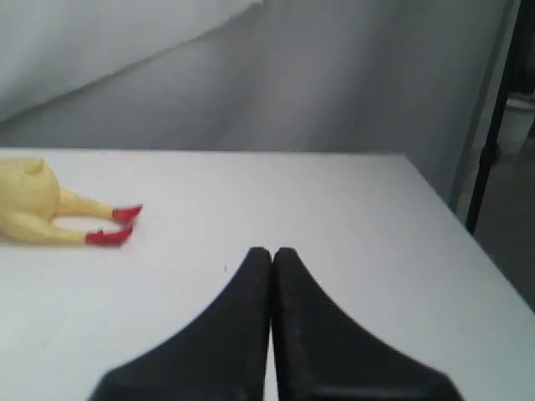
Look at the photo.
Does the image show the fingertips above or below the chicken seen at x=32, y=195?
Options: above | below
below
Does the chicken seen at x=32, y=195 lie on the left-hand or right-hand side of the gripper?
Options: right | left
left
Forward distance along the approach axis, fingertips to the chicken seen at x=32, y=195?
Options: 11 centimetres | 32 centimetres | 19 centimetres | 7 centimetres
32 centimetres
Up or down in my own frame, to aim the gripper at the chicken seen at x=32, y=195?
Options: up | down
down
